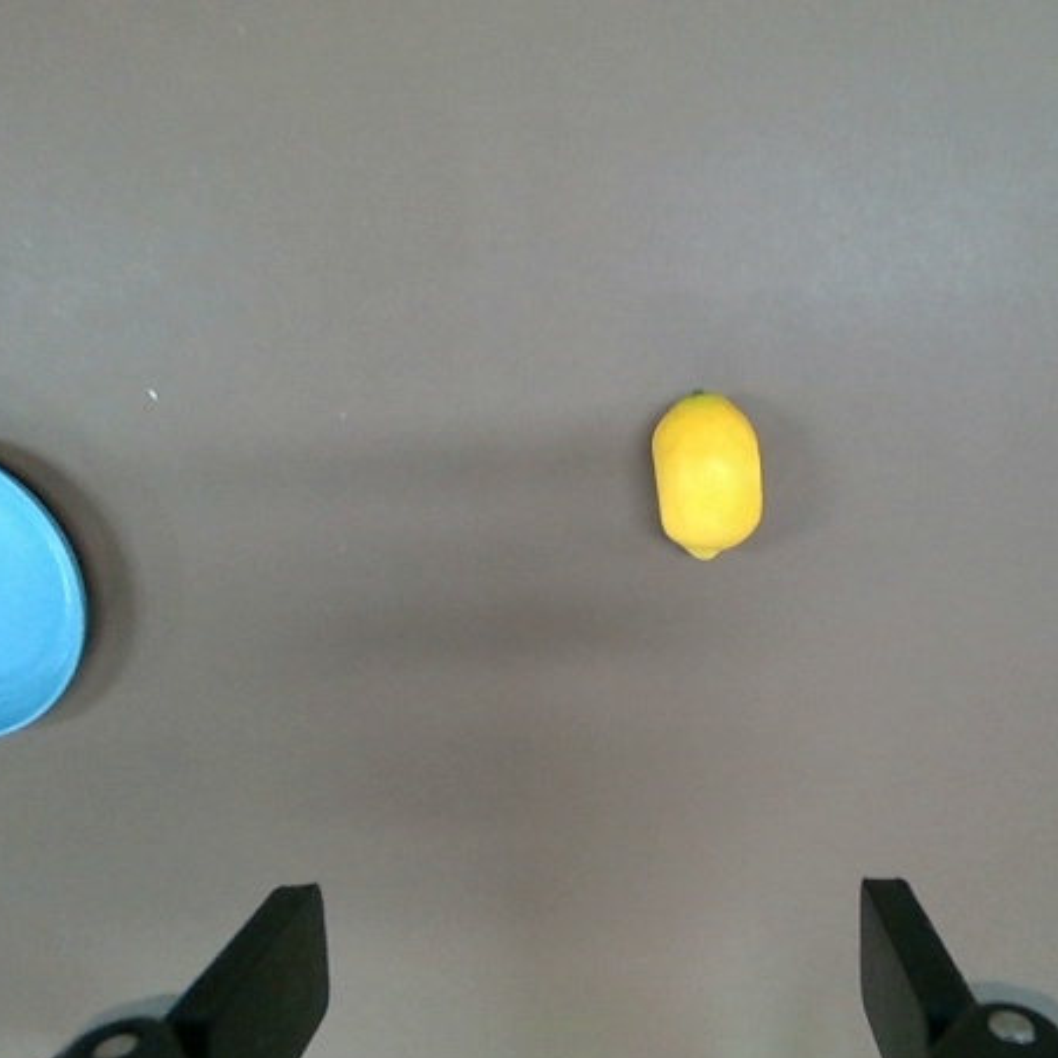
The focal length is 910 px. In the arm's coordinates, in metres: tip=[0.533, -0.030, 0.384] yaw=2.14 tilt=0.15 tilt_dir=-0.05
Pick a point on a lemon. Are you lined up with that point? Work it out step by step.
Lemon: pixel (707, 458)
Spot straight below the gripper: (683, 526)
Offset right in the image: about 0.013 m
Offset up in the image: about 0.038 m
Image right, in the arm's axes = (cos(yaw), sin(yaw)) = (cos(2.14), sin(2.14)) = (-0.539, 0.842)
Image up, in the arm's axes = (-sin(yaw), cos(yaw)) = (-0.842, -0.539)
Move = offset right * image right + offset up * image up = 0.013 * (-0.539, 0.842) + 0.038 * (-0.842, -0.539) = (-0.039, -0.010) m
New position = tip + move = (0.533, -0.030) + (-0.039, -0.010) = (0.494, -0.040) m
Length of the move = sqrt((-0.039)^2 + (-0.010)^2) = 0.040 m
Lined up (within 0.02 m)? 0.040 >= 0.02, so no
